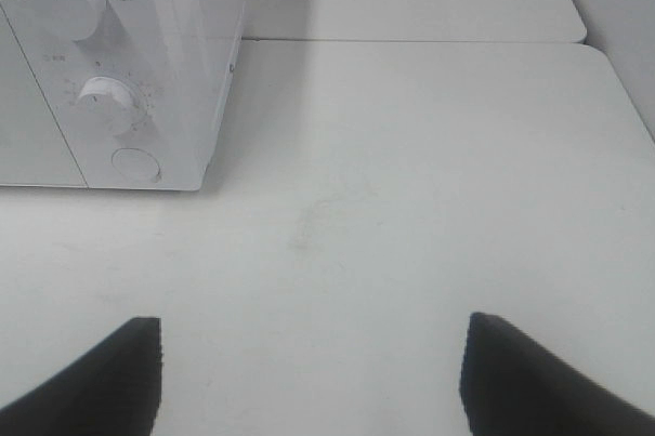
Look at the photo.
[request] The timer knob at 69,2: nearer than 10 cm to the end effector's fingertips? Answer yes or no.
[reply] No.
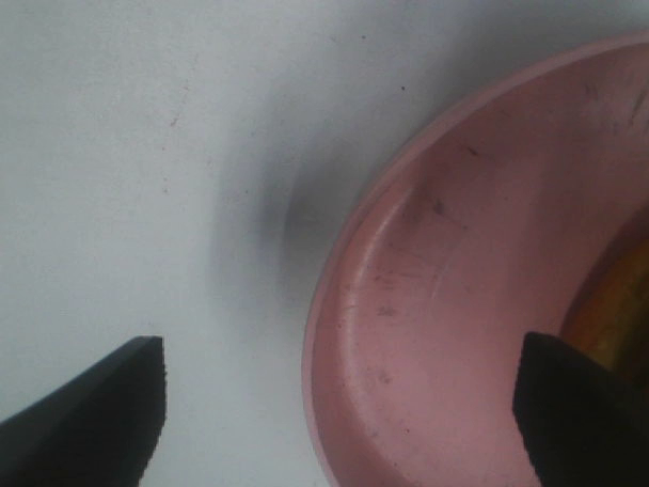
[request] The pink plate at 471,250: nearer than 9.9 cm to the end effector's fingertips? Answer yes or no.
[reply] Yes.
